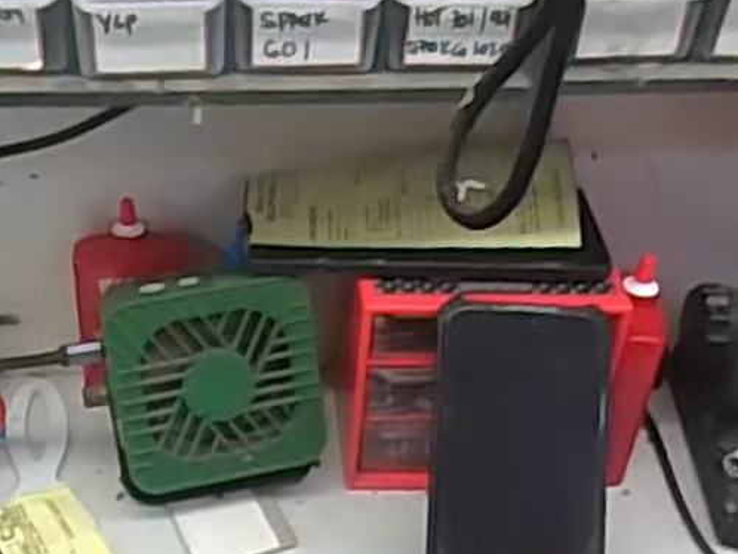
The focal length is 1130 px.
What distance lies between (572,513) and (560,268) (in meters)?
0.113

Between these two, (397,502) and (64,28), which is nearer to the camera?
(64,28)

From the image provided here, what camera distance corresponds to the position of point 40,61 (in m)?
0.402

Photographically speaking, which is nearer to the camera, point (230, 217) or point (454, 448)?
point (454, 448)

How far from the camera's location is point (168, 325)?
51.5cm

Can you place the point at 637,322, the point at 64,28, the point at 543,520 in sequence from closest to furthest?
the point at 64,28
the point at 543,520
the point at 637,322

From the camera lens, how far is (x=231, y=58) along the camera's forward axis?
41.2 cm

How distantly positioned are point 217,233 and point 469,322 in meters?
0.154

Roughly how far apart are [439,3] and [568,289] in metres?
0.169

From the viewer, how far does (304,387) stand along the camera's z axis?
538mm

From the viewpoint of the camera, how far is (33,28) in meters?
0.395

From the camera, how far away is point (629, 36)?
43.5 cm

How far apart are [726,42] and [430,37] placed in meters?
0.115

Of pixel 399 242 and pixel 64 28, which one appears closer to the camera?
pixel 64 28

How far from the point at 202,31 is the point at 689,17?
0.181 m

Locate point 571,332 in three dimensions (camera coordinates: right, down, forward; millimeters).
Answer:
(90, 25, 512)

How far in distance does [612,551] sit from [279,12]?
29.6 centimetres

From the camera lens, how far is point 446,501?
49.7cm

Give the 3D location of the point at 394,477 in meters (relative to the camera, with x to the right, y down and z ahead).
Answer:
(0.013, 0.103, 0.579)

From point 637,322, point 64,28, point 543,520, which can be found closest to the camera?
point 64,28

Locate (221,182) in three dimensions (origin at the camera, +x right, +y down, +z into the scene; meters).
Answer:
(-0.076, -0.048, 0.582)

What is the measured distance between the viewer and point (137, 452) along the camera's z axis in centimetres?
52.2

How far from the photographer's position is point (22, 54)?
39.9 centimetres
